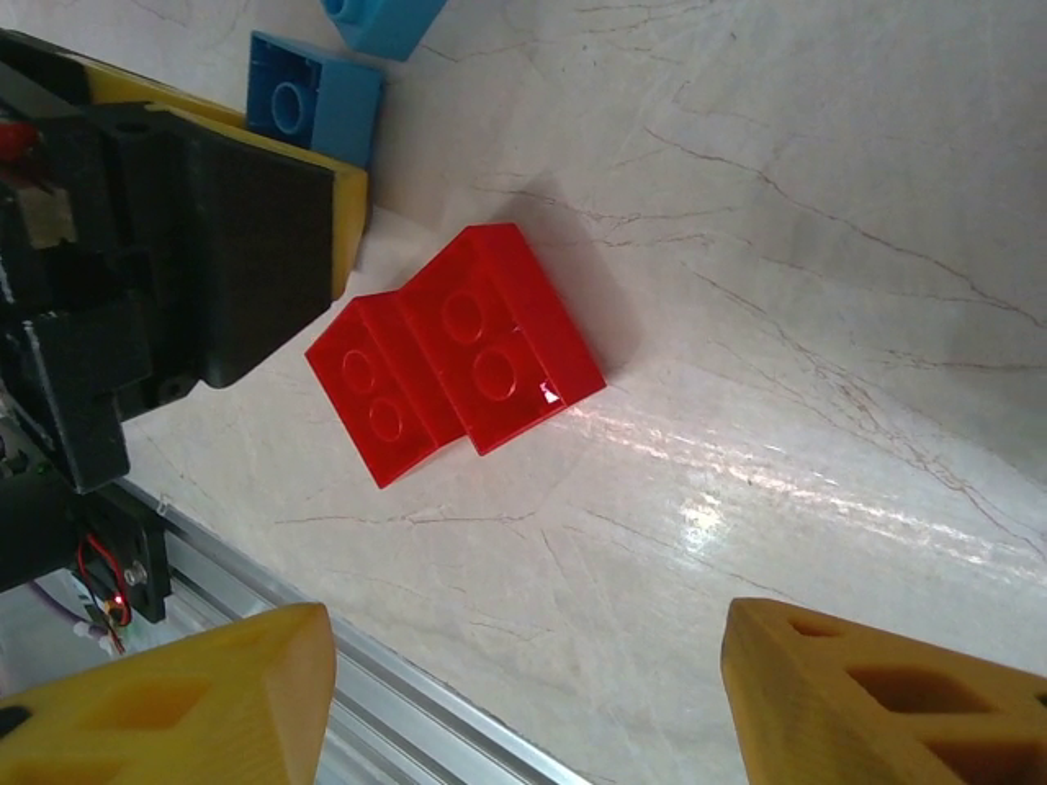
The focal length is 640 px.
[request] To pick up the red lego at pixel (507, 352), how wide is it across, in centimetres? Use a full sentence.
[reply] A grasp on the red lego at pixel (507, 352) requires a jaw opening of about 4 centimetres.
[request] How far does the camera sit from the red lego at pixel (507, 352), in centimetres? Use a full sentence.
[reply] From where the picture was taken, the red lego at pixel (507, 352) is about 15 centimetres away.
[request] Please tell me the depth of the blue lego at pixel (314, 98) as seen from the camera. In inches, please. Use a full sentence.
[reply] The range from the camera to the blue lego at pixel (314, 98) is 7 inches.
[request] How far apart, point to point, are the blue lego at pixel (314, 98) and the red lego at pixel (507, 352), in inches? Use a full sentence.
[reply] Between the blue lego at pixel (314, 98) and the red lego at pixel (507, 352), the distance is 3 inches.
